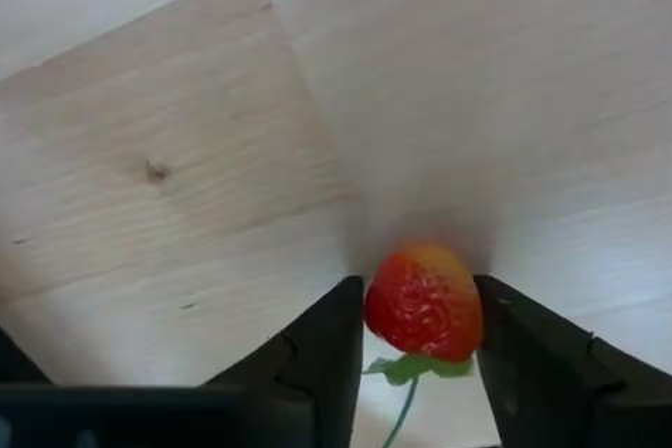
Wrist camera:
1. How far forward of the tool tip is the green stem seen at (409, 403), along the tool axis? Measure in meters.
0.009 meters
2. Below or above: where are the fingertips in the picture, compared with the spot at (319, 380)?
above
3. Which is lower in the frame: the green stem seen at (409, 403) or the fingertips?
the green stem seen at (409, 403)
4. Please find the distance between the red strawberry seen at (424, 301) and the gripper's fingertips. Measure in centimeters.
1.8 centimeters
